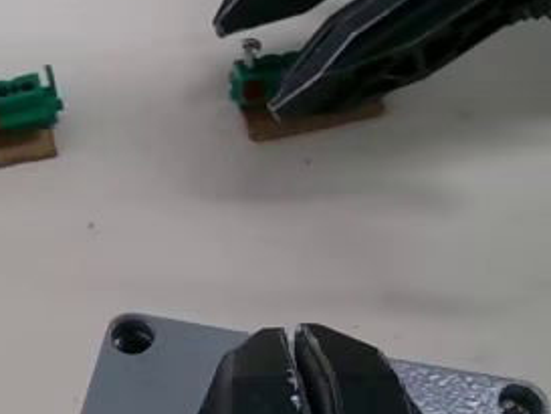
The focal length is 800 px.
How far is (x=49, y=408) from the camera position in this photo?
182 millimetres

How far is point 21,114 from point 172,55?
6.0 centimetres

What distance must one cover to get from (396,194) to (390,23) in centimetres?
4.8

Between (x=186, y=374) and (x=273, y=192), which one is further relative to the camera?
(x=273, y=192)

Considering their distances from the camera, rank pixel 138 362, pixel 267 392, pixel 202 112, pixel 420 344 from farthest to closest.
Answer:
1. pixel 202 112
2. pixel 420 344
3. pixel 138 362
4. pixel 267 392

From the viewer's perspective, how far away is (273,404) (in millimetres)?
74

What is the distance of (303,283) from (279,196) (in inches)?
1.21

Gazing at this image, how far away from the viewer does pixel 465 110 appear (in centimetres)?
26.1

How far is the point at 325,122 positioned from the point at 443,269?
0.207ft

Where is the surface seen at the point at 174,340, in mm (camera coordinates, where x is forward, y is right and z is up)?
(137, -18, -23)

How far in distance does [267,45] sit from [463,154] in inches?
3.06

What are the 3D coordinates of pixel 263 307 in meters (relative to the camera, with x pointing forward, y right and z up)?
(0.207, -0.003, -0.026)

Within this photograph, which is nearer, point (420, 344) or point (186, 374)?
point (186, 374)

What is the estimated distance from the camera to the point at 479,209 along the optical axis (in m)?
0.23

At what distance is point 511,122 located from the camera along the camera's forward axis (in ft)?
0.85

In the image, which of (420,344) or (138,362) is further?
(420,344)

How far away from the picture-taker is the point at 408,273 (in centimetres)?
21.7

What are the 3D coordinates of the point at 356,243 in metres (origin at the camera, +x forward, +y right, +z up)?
(0.222, 0.022, -0.010)

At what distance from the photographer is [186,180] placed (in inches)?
9.24

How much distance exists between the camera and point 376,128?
0.25m

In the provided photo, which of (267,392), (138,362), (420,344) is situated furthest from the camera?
(420,344)

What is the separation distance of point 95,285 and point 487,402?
0.372ft

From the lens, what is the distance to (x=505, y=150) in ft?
0.82
